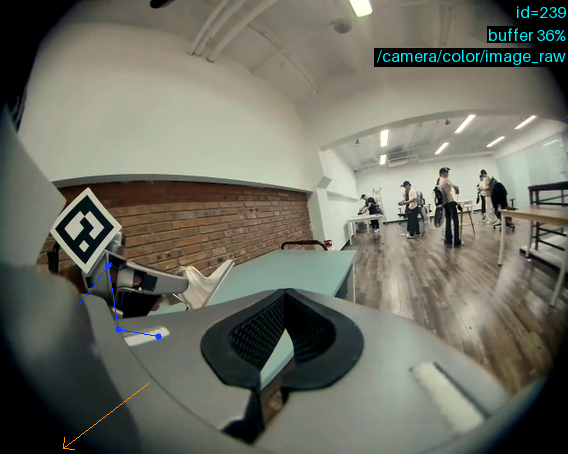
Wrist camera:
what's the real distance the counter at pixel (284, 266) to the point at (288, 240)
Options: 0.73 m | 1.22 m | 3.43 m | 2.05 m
0.73 m
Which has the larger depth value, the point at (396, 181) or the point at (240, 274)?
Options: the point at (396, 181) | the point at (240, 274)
the point at (396, 181)
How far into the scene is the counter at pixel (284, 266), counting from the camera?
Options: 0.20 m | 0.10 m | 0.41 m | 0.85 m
0.85 m
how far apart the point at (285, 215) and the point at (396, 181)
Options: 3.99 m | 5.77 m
5.77 m
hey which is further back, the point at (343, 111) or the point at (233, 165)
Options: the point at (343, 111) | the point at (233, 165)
the point at (343, 111)
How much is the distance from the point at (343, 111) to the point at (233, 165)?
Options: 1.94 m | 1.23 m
1.94 m
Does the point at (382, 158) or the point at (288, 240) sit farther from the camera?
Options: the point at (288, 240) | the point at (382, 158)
the point at (382, 158)
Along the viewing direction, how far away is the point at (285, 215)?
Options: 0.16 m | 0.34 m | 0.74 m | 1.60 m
1.60 m
